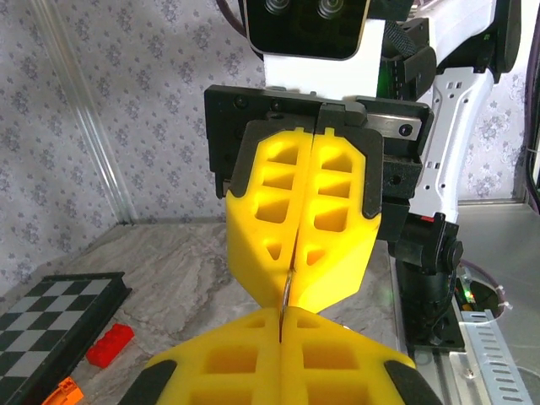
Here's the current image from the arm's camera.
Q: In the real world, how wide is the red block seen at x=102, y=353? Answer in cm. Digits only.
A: 3.4
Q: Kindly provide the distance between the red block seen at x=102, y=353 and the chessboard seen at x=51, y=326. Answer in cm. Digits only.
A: 10.9
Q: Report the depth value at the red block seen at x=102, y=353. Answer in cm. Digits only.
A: 48.0
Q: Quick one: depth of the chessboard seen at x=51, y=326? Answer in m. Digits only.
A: 0.516
